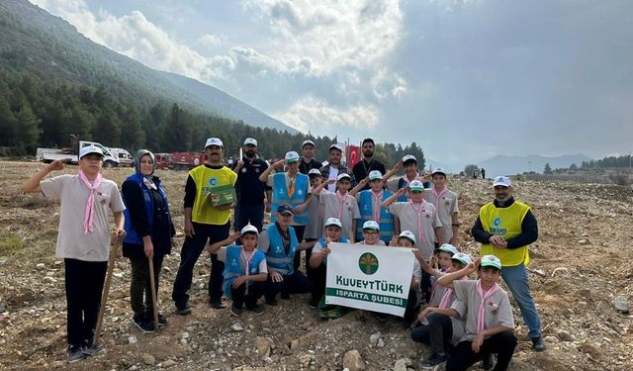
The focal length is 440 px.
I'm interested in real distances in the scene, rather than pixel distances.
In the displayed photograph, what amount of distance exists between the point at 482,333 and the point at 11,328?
6343mm

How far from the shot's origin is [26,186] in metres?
5.02

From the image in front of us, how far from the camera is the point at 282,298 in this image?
7.27m

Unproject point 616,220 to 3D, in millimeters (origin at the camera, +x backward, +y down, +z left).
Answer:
(-18844, 1482, -12854)

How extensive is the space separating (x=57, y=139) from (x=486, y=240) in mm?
67012

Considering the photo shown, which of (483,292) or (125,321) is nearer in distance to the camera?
(483,292)

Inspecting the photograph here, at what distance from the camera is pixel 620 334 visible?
7094mm

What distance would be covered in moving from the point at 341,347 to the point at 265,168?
347 centimetres

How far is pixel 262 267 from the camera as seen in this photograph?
6680 millimetres

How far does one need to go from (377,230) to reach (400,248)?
0.46 m

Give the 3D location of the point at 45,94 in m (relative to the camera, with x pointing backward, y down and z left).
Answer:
(-72.62, -15.02, 44.64)

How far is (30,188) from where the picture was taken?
16.6 feet

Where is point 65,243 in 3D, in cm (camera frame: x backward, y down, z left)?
(-513, 68, 292)

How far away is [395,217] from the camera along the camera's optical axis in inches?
288

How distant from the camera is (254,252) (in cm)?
674

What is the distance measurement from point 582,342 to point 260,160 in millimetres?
5711

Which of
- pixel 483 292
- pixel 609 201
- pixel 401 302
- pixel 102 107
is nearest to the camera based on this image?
pixel 483 292

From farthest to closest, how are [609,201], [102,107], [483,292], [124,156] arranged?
1. [102,107]
2. [124,156]
3. [609,201]
4. [483,292]

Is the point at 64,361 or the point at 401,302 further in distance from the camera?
the point at 401,302

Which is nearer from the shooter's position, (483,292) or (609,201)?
(483,292)

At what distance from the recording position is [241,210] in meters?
7.89

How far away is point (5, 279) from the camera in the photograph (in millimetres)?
7781

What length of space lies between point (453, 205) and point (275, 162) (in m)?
3.20
